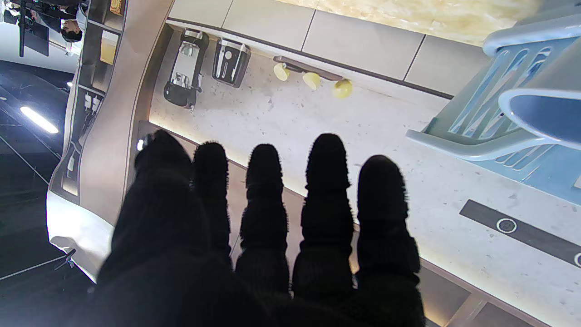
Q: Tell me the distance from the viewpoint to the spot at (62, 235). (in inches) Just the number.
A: 43.1
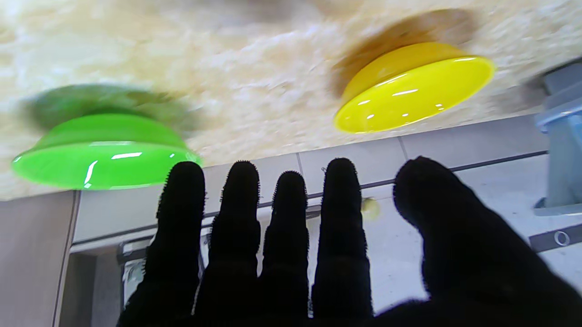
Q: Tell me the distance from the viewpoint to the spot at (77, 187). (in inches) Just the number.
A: 11.6
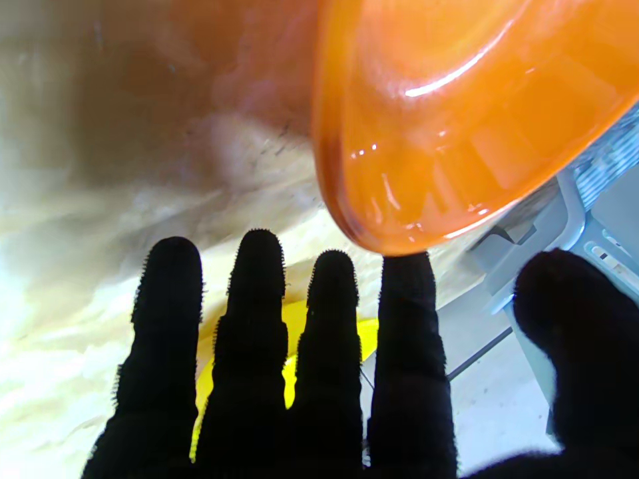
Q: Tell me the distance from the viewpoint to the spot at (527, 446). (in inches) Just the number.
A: 20.4
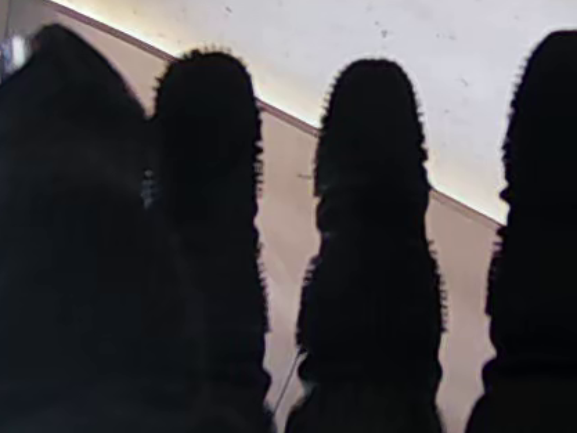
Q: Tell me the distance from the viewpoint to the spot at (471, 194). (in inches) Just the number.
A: 25.2
